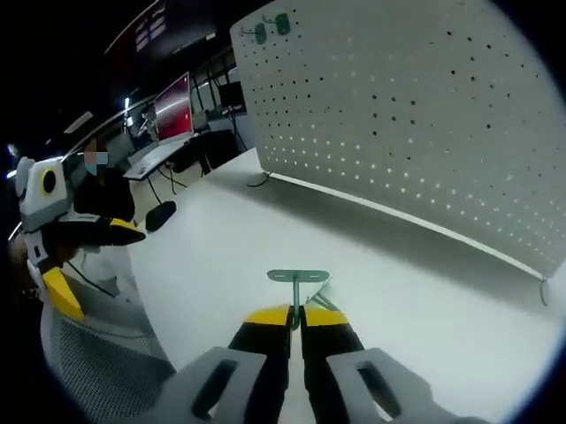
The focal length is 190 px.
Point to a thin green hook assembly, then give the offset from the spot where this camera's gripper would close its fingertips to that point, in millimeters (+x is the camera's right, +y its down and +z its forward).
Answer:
(298,278), offset (-8, -10, 5)

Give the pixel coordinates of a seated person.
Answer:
(97, 172)

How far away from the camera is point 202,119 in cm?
322.5

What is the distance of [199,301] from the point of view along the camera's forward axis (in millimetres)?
211

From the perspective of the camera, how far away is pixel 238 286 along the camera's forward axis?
8.88 inches

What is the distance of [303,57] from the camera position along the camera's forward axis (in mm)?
202

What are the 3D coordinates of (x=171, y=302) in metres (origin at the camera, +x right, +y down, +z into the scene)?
(-0.182, 0.127, 0.211)

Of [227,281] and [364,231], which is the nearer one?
[227,281]

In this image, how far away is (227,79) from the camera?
3840mm

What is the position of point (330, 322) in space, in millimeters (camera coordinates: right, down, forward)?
(18, 52, 80)

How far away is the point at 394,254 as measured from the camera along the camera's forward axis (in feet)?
0.727

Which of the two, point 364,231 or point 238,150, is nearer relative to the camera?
point 364,231

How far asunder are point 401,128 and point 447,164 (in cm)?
7.7

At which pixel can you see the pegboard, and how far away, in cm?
(424, 115), 15.8 cm

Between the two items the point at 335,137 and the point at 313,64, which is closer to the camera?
the point at 313,64

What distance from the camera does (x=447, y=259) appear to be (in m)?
0.193

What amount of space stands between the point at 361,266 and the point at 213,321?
0.198 m

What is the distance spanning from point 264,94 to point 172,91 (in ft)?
1.757

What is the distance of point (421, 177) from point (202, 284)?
343 mm

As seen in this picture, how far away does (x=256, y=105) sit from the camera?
32.3 cm
